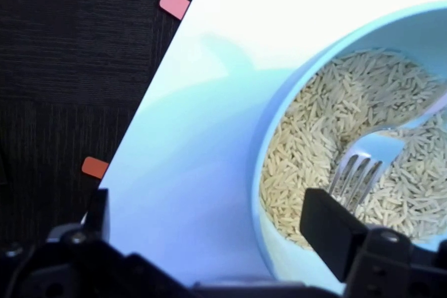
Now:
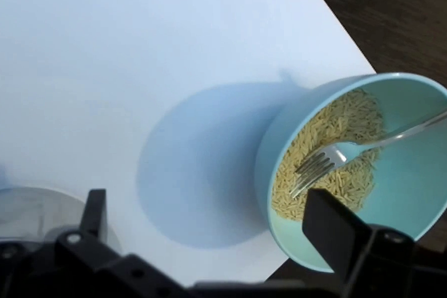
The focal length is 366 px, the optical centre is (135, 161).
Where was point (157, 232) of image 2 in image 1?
out of view
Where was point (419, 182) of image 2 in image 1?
out of view
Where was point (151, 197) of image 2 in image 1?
hidden
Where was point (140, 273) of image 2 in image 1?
on the gripper
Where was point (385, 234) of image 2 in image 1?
on the gripper
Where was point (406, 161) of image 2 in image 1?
out of view
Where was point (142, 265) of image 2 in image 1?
on the gripper
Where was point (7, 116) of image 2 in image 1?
[200, 211]
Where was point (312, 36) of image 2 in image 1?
out of view
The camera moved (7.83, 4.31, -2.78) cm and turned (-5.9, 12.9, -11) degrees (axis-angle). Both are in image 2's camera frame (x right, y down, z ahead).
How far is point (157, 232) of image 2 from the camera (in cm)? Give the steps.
Match in image 1: out of view, so can't triangulate
Depth by eye ≈ 32.0 cm
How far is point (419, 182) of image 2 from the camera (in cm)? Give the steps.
Match in image 1: out of view, so can't triangulate
Depth by eye ≈ 27.1 cm
